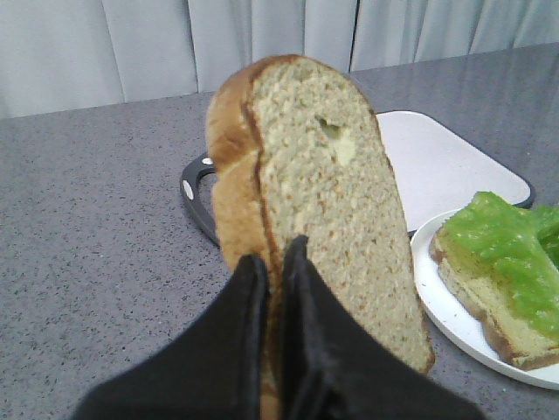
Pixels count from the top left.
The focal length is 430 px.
distance camera to the surface at x=321, y=388:
66 mm
the surface at x=127, y=178 distance to camera:
497 mm
depth to the surface at x=244, y=283:
103 mm
distance camera to the surface at x=319, y=311:
88 mm
